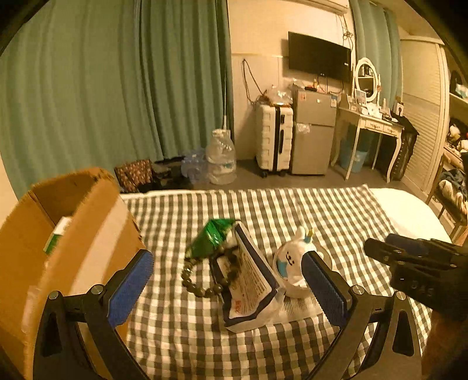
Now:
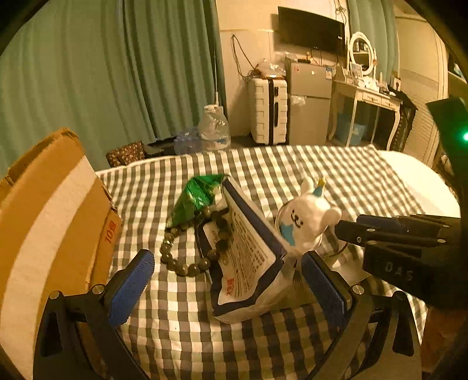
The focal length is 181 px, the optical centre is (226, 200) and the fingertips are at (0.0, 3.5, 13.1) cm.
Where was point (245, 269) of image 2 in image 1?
[250, 294]
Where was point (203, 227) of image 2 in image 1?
[217, 259]
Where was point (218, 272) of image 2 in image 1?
[228, 295]
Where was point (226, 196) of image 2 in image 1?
[237, 238]
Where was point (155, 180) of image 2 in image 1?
[174, 213]
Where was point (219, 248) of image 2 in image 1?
[230, 277]
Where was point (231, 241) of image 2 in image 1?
[239, 272]
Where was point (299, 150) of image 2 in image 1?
[299, 193]
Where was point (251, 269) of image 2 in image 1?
[254, 294]
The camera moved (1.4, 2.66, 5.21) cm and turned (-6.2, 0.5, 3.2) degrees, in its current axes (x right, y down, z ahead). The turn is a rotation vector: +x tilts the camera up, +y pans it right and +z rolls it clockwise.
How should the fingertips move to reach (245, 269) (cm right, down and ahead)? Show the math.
Match in image 1: (250, 294)
Lens distortion: too large to triangulate
Estimated depth ≈ 12.7 cm
Right of the camera ≈ 1.4 cm
Down from the camera ≈ 5.1 cm
From the fingertips = (right, down, depth) - fingertips = (1.4, 5.1, 12.7) - (0.0, 3.5, 13.1) = (1.4, 1.6, -0.4) cm
If I closed now, would that point be between the fingertips? maybe
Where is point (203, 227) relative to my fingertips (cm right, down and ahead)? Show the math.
Match in image 1: (217, 259)
Lens distortion: small
With the camera's turn undone = (217, 259) rotated by (6.2, -0.5, -3.2) degrees = (218, 238)
Parallax in x = 218 - 203 = 15 px
Pixels from centre = 218 - 226 = -8 px
Depth = (focal length * move right - pixels from centre * move ahead) / parallax = (181 * 1.4 - (-8) * 5.21) / 15 = (253.4 - (-41.68)) / 15 = 295.08 / 15 = 19.7 cm
Right of the camera = (x - centre x) * depth / focal length = (203 - 226) * 19.7 / 181 = -2.5 cm
Down from the camera = (y - centre y) * depth / focal length = (227 - 200) * 19.7 / 181 = 2.9 cm
From the fingertips = (right, down, depth) - fingertips = (-2.5, 2.9, 19.7) - (0.0, 3.5, 13.1) = (-2.5, -0.6, 6.6) cm
If I closed now, would that point be between the fingertips? no
